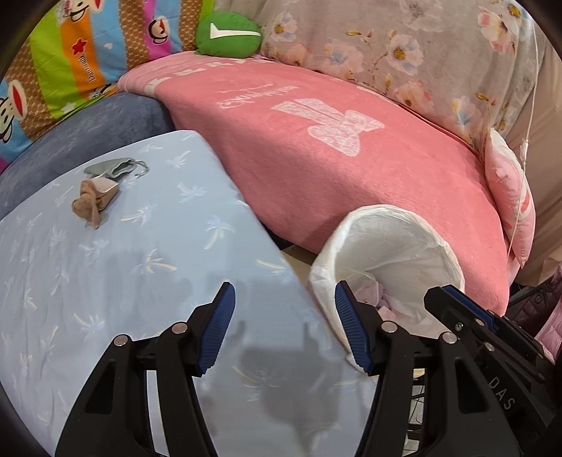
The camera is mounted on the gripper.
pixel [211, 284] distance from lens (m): 0.22
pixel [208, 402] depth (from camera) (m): 0.15
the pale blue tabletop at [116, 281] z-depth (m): 0.19
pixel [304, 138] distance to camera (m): 0.36
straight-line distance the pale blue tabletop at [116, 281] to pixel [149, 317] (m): 0.07
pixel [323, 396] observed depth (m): 0.17
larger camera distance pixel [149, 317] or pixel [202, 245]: pixel [202, 245]
